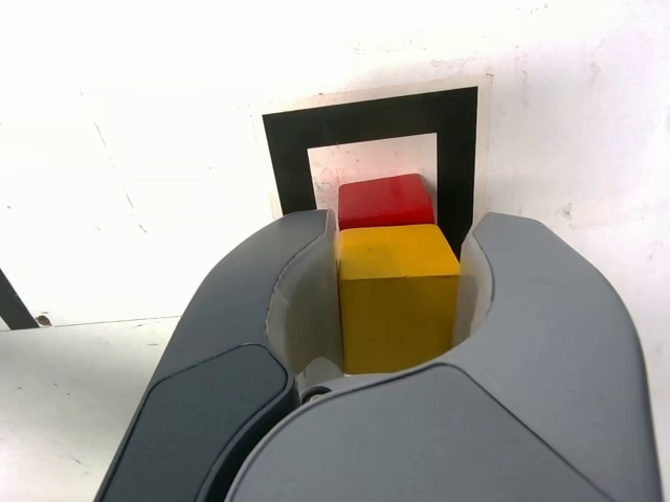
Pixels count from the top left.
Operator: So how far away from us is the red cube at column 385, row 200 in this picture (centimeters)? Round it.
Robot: Approximately 18cm.
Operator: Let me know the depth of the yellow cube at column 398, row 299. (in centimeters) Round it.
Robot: Approximately 12cm.
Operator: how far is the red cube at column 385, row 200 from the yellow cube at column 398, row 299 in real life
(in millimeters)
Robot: Approximately 68mm.
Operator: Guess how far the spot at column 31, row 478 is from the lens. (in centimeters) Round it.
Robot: Approximately 34cm.
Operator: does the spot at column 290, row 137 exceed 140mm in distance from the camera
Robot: Yep.
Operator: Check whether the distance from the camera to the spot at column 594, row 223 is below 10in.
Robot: Yep.
